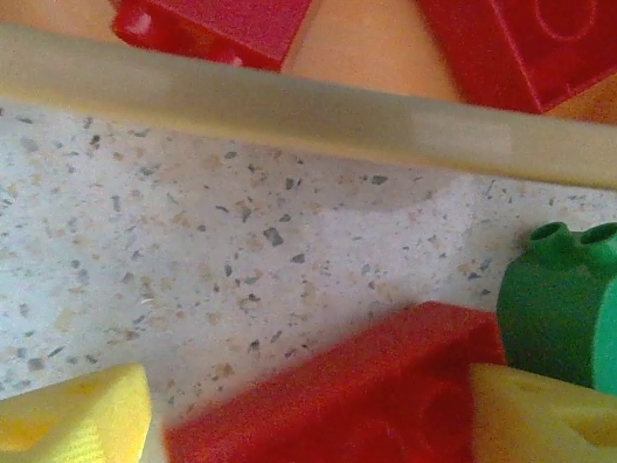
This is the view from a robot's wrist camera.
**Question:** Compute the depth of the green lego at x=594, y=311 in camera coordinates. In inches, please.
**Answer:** About 3.3 in.

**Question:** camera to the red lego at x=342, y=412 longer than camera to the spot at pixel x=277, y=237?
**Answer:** No.

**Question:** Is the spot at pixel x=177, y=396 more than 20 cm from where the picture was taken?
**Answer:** No.

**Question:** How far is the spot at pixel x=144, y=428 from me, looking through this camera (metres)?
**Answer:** Close to 0.093 m.

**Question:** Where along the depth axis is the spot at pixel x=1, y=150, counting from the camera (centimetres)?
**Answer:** Depth: 9.5 cm.

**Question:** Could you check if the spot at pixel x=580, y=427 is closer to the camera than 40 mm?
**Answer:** No.

